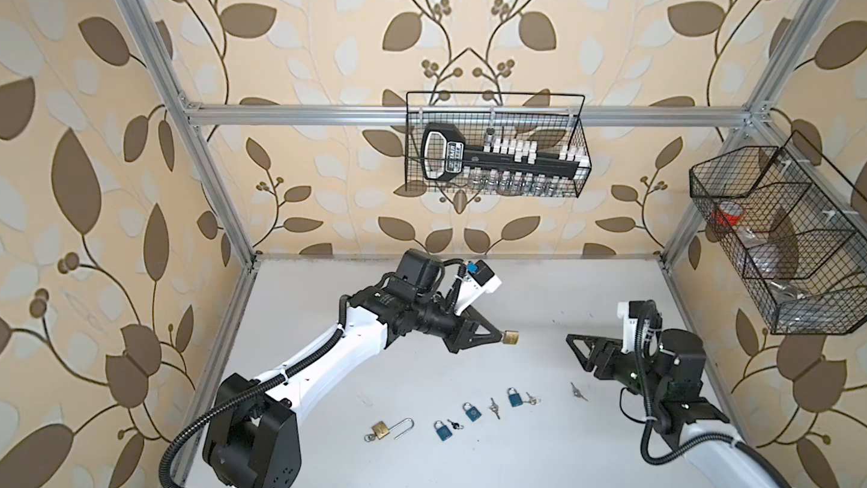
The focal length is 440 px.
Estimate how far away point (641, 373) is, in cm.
64.3
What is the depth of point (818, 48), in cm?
79.6
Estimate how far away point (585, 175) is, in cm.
86.1
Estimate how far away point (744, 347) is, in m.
0.982
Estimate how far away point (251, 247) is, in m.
1.251
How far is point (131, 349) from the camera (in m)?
0.790
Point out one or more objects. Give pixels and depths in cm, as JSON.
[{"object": "blue padlock", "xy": [514, 399], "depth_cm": 95.1}, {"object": "blue padlock beside brass", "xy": [444, 433], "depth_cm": 90.4}, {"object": "long-shackle brass padlock", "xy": [380, 430], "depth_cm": 90.6}, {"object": "blue padlock", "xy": [472, 412], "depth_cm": 93.1}, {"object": "red capped clear bottle", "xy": [726, 213], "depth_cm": 89.3}, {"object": "back wire basket black", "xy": [510, 144], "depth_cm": 83.1}]
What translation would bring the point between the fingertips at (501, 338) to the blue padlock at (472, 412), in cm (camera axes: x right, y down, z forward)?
-3.6, 16.9, 16.6
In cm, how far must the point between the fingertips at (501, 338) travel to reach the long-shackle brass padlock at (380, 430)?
33.3
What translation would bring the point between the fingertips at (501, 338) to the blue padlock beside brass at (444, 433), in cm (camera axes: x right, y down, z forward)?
-9.5, 20.6, 13.9
